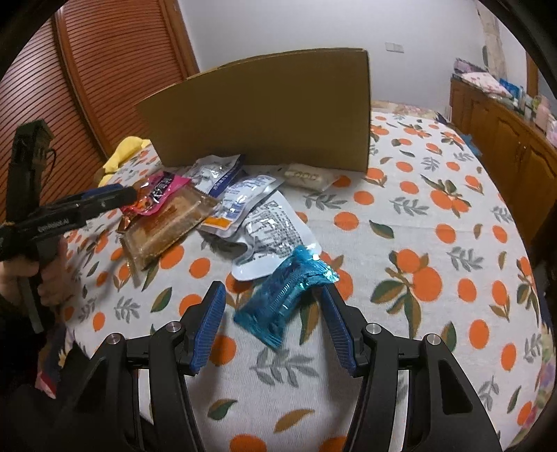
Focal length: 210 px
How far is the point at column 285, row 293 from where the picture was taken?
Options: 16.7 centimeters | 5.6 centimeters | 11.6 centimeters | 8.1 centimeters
11.6 centimeters
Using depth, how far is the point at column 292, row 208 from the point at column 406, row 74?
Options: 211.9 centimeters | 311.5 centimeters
211.9 centimeters
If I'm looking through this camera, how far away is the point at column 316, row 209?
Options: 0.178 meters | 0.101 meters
0.178 meters
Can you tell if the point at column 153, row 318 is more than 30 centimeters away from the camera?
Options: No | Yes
No
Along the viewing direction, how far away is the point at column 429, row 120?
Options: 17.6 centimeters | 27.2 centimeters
27.2 centimeters
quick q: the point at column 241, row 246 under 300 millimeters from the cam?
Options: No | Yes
Yes
